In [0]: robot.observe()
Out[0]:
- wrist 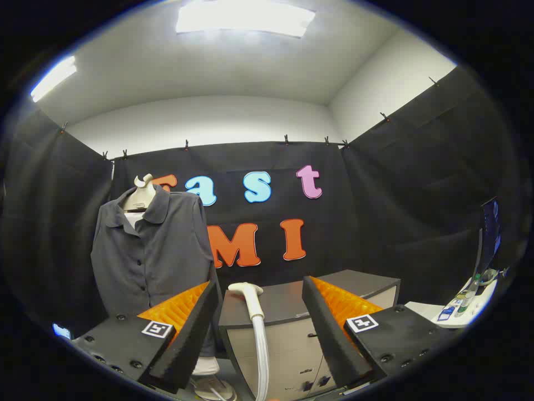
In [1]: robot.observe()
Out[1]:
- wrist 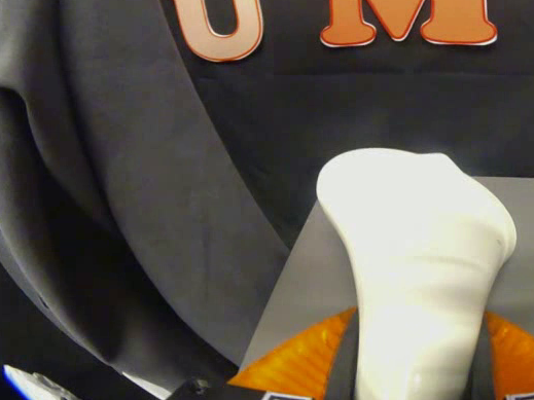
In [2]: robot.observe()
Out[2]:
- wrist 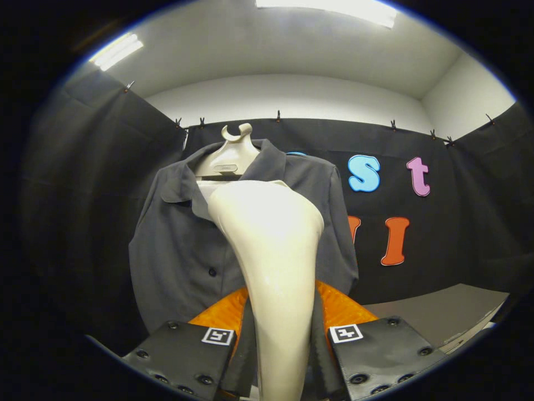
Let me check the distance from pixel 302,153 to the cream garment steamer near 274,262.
107.2 cm
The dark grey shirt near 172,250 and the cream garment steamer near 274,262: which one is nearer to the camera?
The cream garment steamer
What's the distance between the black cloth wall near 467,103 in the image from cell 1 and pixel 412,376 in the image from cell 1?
75.7 cm
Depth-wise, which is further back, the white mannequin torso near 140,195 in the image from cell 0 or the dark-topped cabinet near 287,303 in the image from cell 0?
The white mannequin torso
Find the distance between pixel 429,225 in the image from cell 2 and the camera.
80.7 cm
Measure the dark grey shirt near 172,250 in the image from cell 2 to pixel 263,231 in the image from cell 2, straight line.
26.7 cm
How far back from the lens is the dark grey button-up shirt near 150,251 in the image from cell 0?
43.8 cm
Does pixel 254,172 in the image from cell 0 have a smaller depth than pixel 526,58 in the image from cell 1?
No
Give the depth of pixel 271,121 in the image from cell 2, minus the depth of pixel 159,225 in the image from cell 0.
73.5 cm
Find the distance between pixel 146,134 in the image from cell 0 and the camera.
165.0 cm
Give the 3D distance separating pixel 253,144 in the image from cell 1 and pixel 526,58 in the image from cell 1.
78.4 cm
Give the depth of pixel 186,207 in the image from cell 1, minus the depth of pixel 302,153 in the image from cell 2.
-91.7 cm
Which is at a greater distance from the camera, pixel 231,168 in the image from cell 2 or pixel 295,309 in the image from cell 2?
Pixel 231,168 in the image from cell 2
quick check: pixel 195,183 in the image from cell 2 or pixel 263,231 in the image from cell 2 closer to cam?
Pixel 263,231 in the image from cell 2
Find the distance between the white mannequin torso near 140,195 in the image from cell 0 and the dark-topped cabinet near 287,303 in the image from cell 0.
60.9 cm
